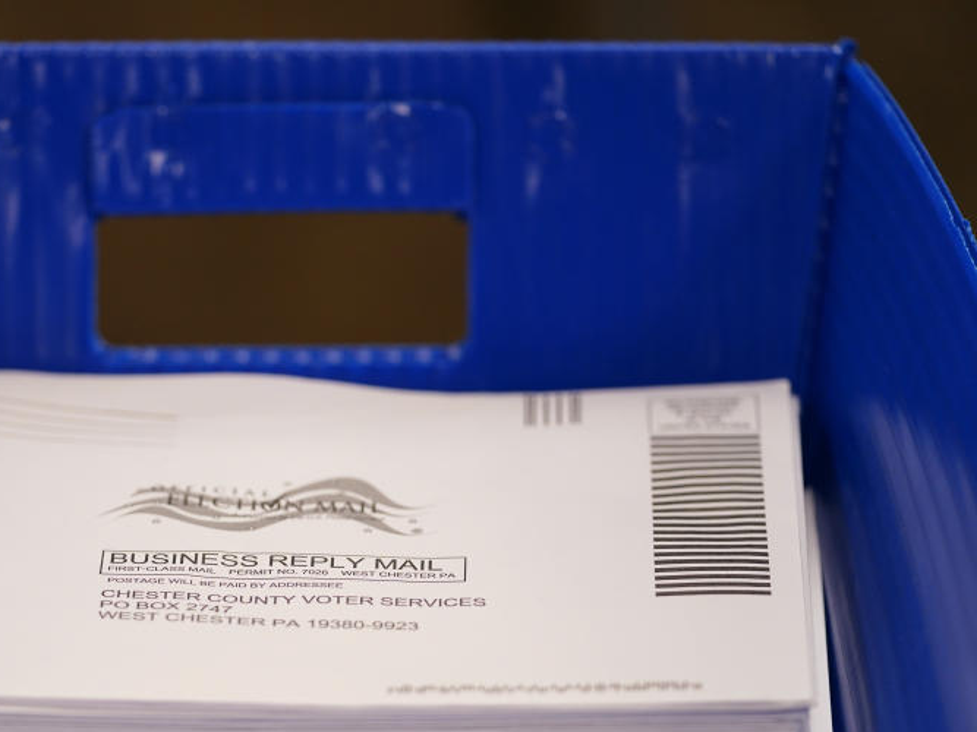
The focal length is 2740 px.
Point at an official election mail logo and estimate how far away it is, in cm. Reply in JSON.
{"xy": [274, 507], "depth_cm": 64.8}
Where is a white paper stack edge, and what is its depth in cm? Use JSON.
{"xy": [280, 627], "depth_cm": 61.4}
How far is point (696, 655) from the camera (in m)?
0.606
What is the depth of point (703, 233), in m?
0.680
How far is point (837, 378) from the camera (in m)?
0.668
